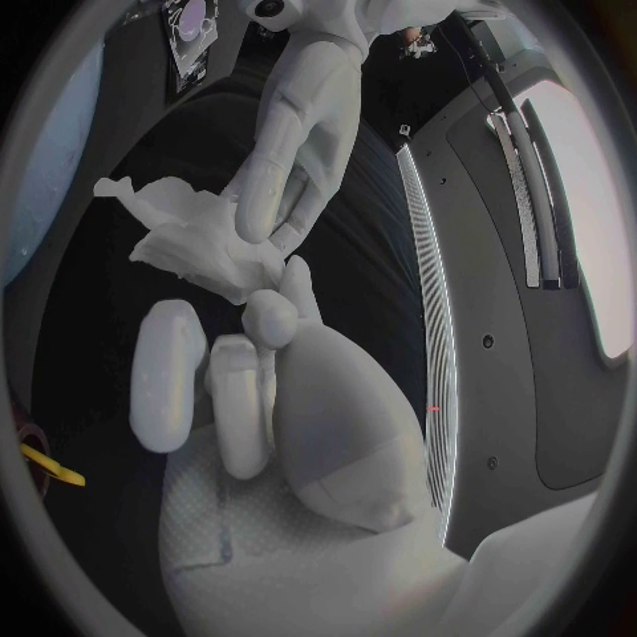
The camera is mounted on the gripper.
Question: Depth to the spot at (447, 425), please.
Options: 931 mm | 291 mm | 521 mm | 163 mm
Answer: 931 mm

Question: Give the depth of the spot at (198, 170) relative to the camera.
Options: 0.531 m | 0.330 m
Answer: 0.531 m

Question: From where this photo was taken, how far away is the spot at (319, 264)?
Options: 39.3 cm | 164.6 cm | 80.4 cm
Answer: 80.4 cm

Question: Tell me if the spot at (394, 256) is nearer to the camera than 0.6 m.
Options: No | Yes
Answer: No

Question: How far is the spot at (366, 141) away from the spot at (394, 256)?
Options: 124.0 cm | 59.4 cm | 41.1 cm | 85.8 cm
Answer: 124.0 cm

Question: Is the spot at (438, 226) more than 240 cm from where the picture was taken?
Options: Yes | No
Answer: No

